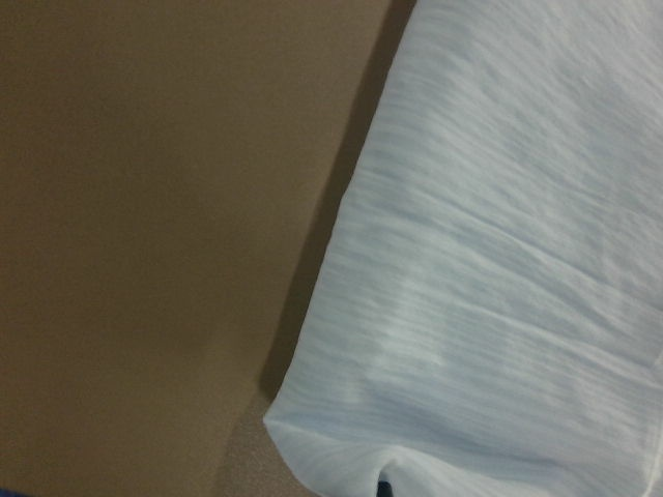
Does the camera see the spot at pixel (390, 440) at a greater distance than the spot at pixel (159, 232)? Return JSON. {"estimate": true}
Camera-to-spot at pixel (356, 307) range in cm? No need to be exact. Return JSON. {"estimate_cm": 16}
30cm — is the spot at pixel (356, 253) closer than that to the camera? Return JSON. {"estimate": true}
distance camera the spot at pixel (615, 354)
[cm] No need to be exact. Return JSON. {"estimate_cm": 20}
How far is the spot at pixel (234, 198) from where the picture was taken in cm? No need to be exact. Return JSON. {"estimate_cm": 16}
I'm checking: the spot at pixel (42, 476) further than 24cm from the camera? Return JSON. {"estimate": false}
